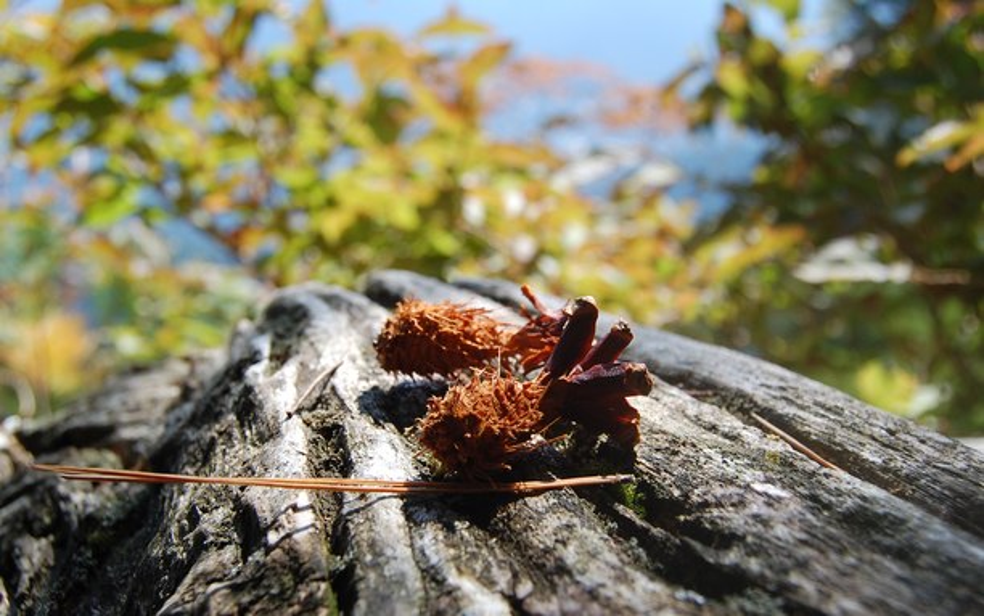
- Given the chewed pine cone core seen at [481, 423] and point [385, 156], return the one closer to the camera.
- the chewed pine cone core seen at [481, 423]
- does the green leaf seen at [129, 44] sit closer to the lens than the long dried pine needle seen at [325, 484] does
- no
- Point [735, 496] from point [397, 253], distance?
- 11.5 inches
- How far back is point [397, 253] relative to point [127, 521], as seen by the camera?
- 8.4 inches
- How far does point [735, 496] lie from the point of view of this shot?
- 4.9 inches
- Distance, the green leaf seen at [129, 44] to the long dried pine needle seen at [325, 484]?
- 9.6 inches
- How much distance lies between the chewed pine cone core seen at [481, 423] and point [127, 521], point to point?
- 4.5 inches
